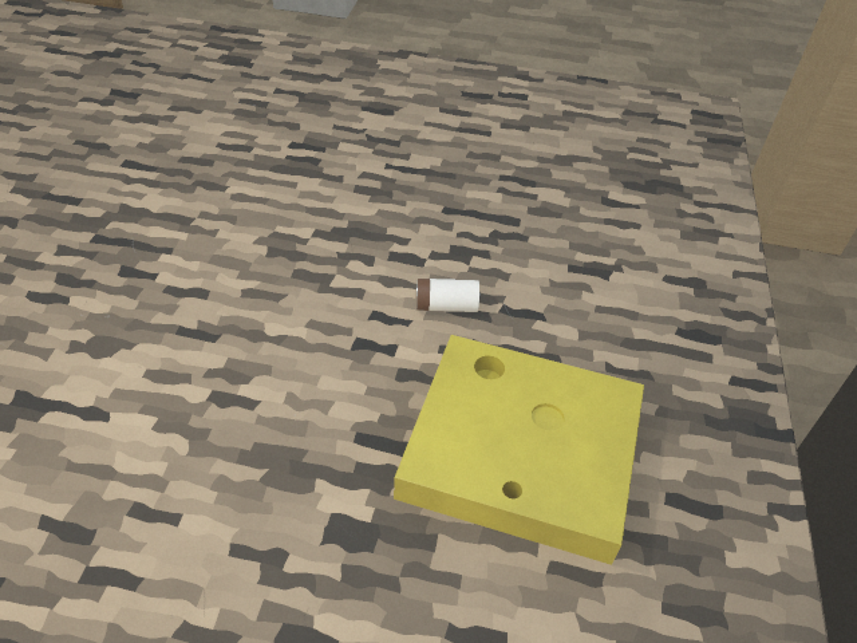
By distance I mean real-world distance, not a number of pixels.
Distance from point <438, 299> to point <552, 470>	0.18 m
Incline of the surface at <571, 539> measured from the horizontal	90 deg
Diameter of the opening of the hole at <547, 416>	0.02 m
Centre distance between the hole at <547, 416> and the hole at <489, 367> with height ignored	0.06 m
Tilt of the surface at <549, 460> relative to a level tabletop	0 deg
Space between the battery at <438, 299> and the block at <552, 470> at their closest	0.04 m
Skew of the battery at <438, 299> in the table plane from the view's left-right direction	0 deg
